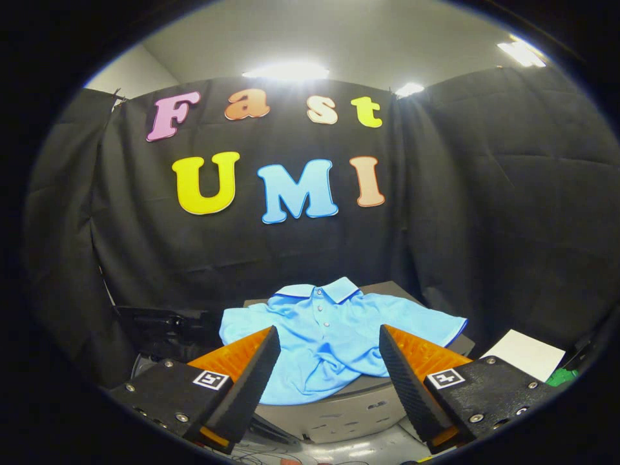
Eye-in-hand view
Of the point at (400, 212) and the point at (177, 150), the one farther from the camera is the point at (400, 212).
The 3D distance between the point at (307, 360) and the point at (177, 150) comes to 1060 mm.
Of the point at (307, 360) and the point at (173, 204), the more distant from the viewpoint is the point at (173, 204).
The depth at the point at (394, 185) is 1074 mm.
Out of the point at (177, 329) and the point at (425, 101), the one further from the camera is the point at (425, 101).
